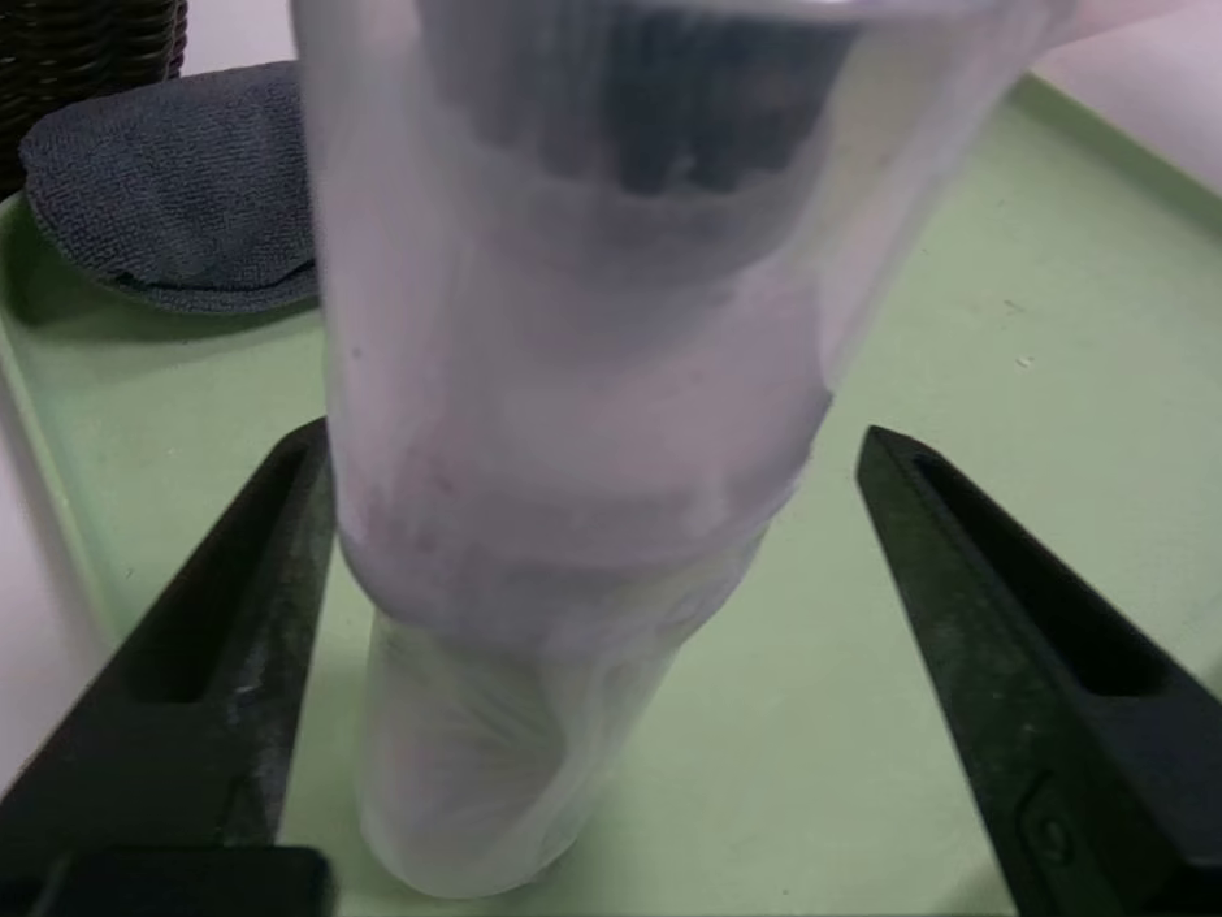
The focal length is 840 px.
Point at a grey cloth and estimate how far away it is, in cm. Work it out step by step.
Position in the image: (168, 184)
Edges: (154, 85), (186, 310)
Size in the image = sqrt((186 - 154)^2 + (310 - 85)^2) = 227 px
Real size ≈ 5.2 cm
Distance = focal length * real size / size in the image = 840 * 5.2 / 227 = 19.2 cm
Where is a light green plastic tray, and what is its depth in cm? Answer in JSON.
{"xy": [1116, 353], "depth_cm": 25.7}
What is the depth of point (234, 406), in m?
0.204
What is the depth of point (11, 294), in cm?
21.2
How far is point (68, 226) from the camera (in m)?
0.181
